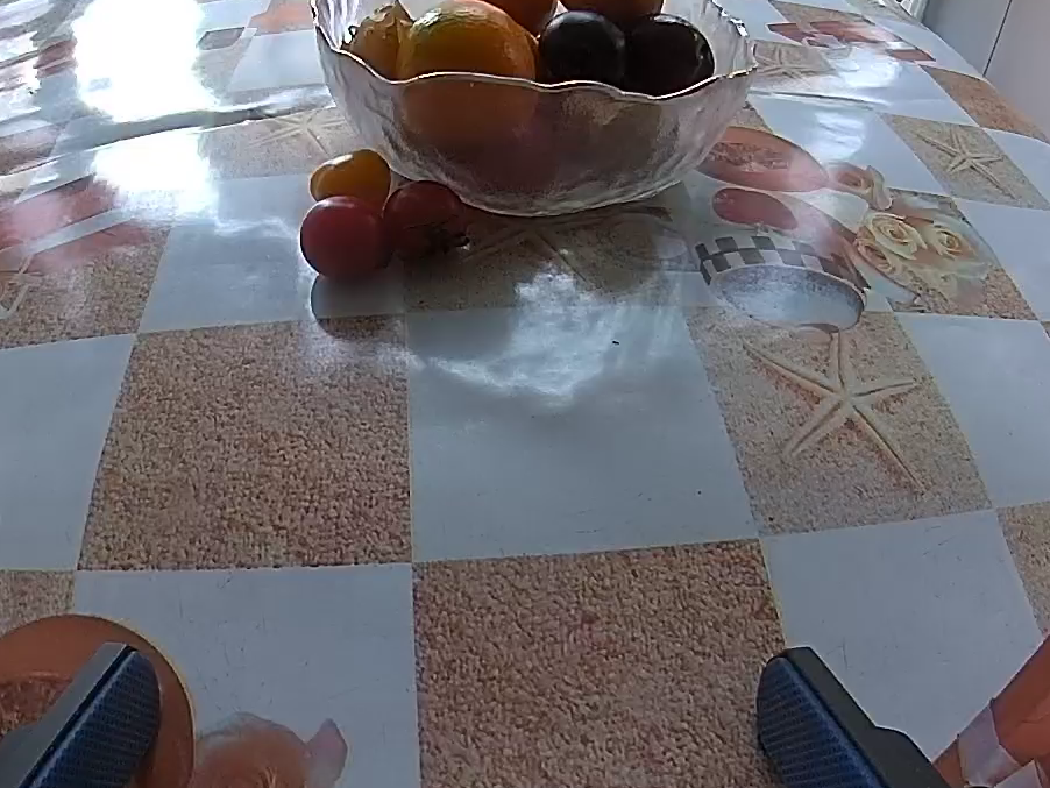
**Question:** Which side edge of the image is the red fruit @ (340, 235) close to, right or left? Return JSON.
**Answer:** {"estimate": "left"}

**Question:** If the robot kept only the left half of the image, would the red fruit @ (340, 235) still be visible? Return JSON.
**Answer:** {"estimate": "yes"}

